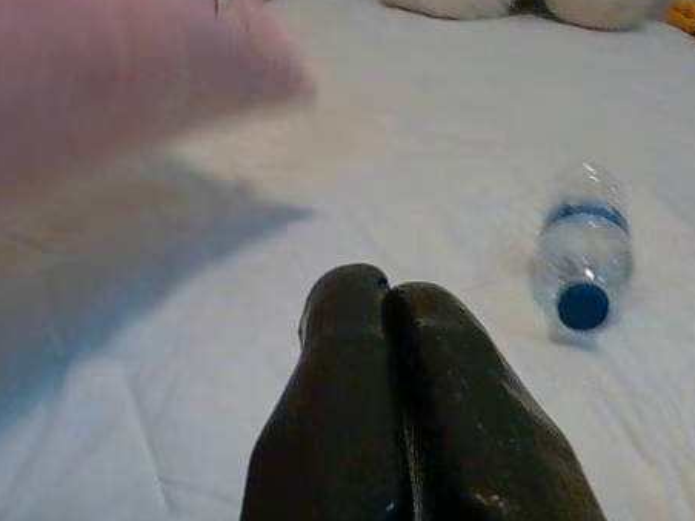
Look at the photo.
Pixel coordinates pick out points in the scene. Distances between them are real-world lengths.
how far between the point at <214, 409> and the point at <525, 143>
approximately 454 mm
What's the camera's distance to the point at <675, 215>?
approximately 546 mm
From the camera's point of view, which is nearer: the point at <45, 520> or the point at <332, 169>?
the point at <45, 520>
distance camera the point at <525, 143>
approximately 652 mm
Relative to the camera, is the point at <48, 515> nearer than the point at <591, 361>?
yes
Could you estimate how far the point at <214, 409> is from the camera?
approximately 334 mm
